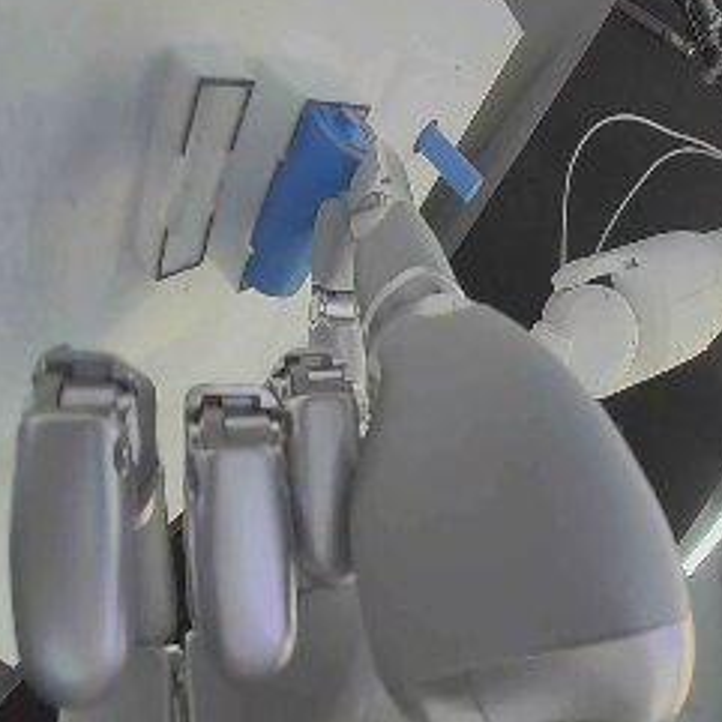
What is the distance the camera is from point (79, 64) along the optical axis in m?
0.07

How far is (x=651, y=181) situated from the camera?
57.6 cm

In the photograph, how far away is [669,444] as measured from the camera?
2.803ft

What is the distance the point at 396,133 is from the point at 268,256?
0.11 metres

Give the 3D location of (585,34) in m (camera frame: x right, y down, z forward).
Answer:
(0.318, -0.377, 0.453)

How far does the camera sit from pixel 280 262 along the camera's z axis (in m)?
0.15

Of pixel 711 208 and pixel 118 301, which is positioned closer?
pixel 118 301

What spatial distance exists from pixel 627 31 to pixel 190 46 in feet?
2.48

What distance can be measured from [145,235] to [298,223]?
0.168 feet

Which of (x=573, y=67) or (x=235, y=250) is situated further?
(x=573, y=67)

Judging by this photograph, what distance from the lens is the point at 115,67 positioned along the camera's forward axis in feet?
0.25

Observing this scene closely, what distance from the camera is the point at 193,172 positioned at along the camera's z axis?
0.346 ft

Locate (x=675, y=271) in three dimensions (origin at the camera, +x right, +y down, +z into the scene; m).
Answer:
(0.301, -0.067, 0.314)

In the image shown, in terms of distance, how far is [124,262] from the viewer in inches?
4.74

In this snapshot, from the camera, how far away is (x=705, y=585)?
1928mm

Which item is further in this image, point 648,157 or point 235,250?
point 648,157

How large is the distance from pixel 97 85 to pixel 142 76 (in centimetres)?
1.2

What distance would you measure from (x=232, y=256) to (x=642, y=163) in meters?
0.73

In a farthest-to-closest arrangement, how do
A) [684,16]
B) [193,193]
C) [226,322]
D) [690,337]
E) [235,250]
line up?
[684,16] > [690,337] > [226,322] > [235,250] > [193,193]

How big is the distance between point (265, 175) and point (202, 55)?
0.04 metres

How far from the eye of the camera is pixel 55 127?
73mm

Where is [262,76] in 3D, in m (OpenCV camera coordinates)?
(-0.030, -0.066, 0.105)

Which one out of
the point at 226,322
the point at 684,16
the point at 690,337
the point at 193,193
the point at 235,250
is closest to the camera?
the point at 193,193
